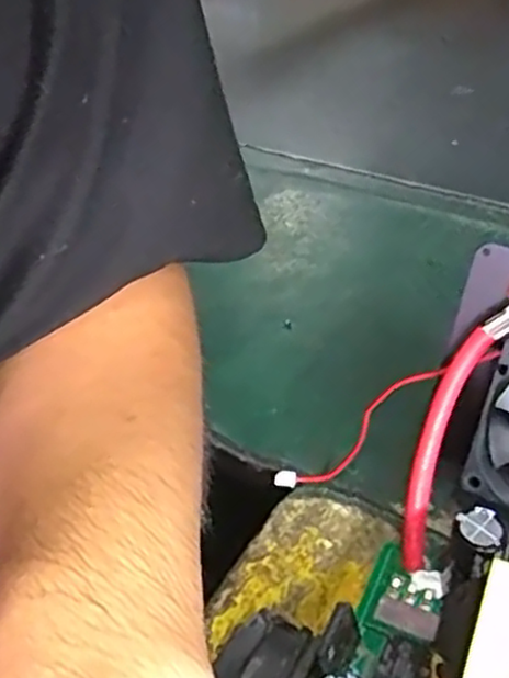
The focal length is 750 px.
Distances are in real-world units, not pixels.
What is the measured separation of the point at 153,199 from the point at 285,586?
0.145 metres

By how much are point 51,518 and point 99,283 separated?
9.2 cm

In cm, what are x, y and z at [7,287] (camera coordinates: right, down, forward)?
(-8.1, -1.8, 25.4)

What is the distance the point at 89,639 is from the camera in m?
0.179

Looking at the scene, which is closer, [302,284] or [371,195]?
[302,284]

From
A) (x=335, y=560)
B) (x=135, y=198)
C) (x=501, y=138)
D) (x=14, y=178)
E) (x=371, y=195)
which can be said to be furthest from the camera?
(x=501, y=138)

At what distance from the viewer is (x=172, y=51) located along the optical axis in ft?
0.774

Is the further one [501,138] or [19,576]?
[501,138]

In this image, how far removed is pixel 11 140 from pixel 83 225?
4.5 cm

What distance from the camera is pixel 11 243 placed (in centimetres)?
24.3

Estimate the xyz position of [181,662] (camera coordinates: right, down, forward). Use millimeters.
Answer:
(-16, 72, 182)

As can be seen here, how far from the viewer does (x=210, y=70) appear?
255 mm

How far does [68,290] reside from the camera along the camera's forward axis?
0.269m

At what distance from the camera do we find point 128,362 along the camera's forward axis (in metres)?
0.267

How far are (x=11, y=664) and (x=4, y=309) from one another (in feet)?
0.397

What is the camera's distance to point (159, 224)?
267 mm

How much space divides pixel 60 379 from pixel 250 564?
97 mm

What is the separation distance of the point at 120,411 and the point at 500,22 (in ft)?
3.946

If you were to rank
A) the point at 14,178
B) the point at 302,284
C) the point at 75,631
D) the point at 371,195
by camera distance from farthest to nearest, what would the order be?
the point at 371,195, the point at 302,284, the point at 14,178, the point at 75,631

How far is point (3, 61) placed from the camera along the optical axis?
19.0 cm

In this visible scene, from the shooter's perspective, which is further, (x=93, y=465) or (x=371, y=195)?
(x=371, y=195)

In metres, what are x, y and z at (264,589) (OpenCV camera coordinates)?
(0.004, 0.088, 0.280)

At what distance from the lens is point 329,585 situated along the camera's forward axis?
28.0 cm
